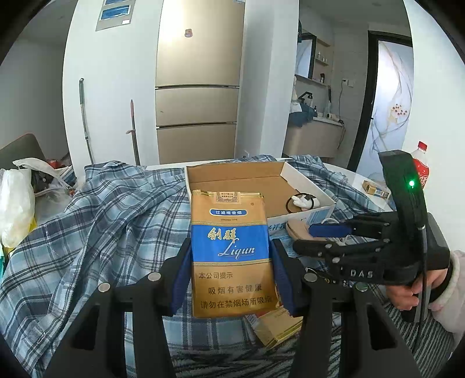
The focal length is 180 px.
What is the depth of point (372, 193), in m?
0.42
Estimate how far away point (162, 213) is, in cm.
27.6
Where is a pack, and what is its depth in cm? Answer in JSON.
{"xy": [231, 256], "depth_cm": 10.7}
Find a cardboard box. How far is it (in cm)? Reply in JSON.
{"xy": [302, 180], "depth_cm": 36.6}
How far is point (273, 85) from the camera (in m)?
1.13
